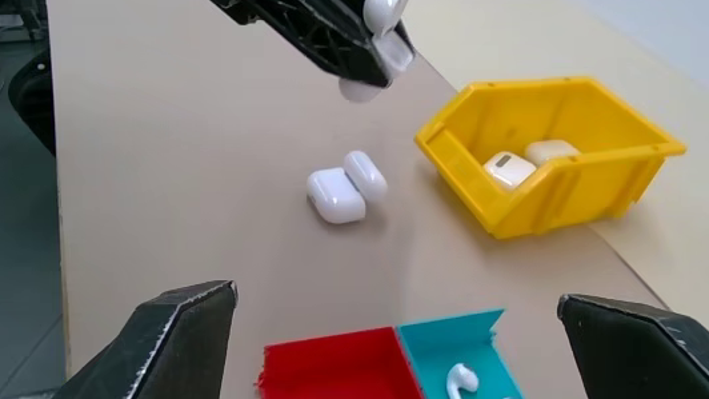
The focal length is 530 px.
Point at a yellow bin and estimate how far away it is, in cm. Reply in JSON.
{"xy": [493, 118], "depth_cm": 45.1}
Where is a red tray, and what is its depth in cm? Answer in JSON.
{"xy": [357, 370], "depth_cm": 29.6}
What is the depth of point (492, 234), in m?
0.390
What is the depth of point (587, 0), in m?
0.819
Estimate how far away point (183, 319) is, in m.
0.074
